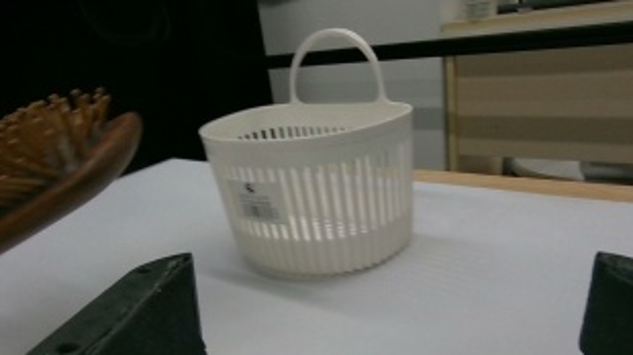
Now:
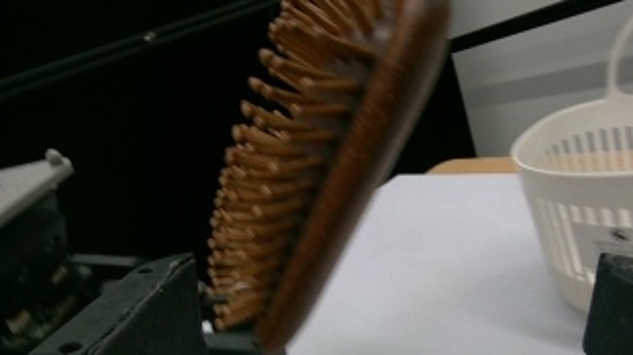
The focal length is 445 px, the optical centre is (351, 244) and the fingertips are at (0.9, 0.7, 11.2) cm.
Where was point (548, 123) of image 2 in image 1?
[247, 113]
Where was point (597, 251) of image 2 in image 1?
[242, 203]
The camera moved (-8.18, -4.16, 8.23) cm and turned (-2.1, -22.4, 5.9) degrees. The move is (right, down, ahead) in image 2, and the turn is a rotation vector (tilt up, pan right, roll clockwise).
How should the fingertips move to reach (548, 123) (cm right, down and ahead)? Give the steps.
Match in image 1: (247, 113)
Lens distortion: small
Corrected for the turn = (247, 113) rotated by (2.1, 22.4, -5.9) degrees = (409, 100)
Parallax in x = 409 - 548 = -139 px
Pixels from centre = 409 - 351 = 58 px
Depth = (focal length * move right - pixels from centre * move ahead) / parallax = (445 * (-8.18) - 58 * 8.23) / (-139) = (-3640.1 - 477.34) / (-139) = -4117.44 / (-139) = 29.6 cm
Right of the camera = (x - centre x) * depth / focal length = (548 - 351) * 29.6 / 445 = 13.1 cm
Down from the camera = (y - centre y) * depth / focal length = (123 - 244) * 29.6 / 445 = -8.0 cm
Offset = (right, down, depth) - fingertips = (13.1, -8.0, 29.6) - (0.9, 0.7, 11.2) = (12.2, -8.7, 18.4) cm
Would closing now pinch that exact spot? no
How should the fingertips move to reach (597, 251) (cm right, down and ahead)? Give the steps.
Match in image 1: (242, 203)
Lens distortion: small
Corrected for the turn = (242, 203) rotated by (2.1, 22.4, -5.9) degrees = (414, 190)
Parallax in x = 414 - 597 = -183 px
Pixels from centre = 414 - 351 = 63 px
Depth = (focal length * move right - pixels from centre * move ahead) / parallax = (445 * (-8.18) - 63 * 8.23) / (-183) = (-3640.1 - 518.49) / (-183) = -4158.59 / (-183) = 22.7 cm
Right of the camera = (x - centre x) * depth / focal length = (597 - 351) * 22.7 / 445 = 12.5 cm
Down from the camera = (y - centre y) * depth / focal length = (251 - 244) * 22.7 / 445 = 0.4 cm
Offset = (right, down, depth) - fingertips = (12.5, 0.4, 22.7) - (0.9, 0.7, 11.2) = (11.6, -0.3, 11.5) cm
Would closing now pinch that exact spot? no
